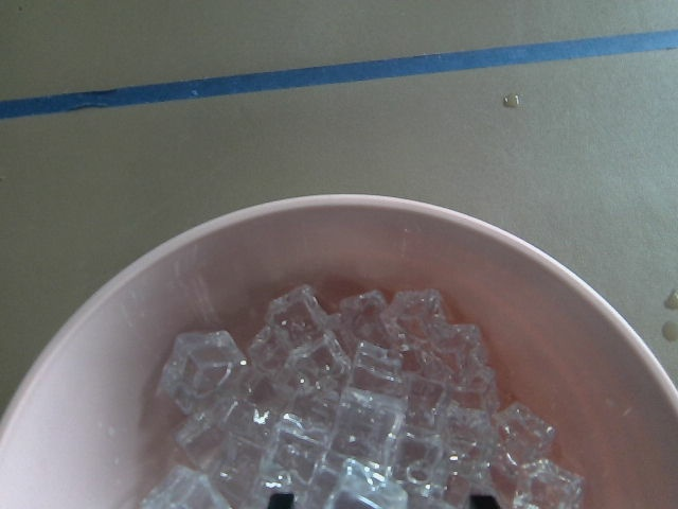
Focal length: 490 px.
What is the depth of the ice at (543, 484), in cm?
16.6
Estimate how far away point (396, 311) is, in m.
0.20
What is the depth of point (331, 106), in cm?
25.5
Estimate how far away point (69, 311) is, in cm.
24.0
